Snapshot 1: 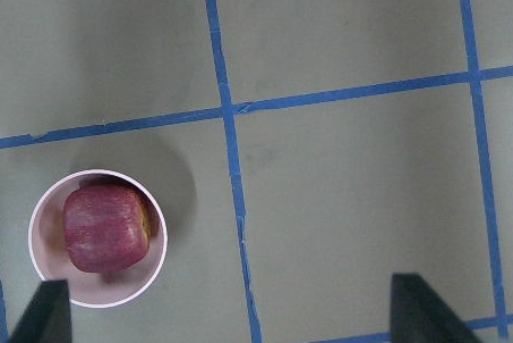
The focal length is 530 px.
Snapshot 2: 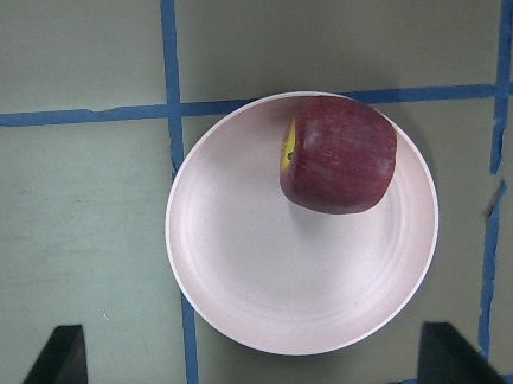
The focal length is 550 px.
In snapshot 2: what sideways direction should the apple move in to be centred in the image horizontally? Left.
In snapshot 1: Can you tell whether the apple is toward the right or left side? Left.
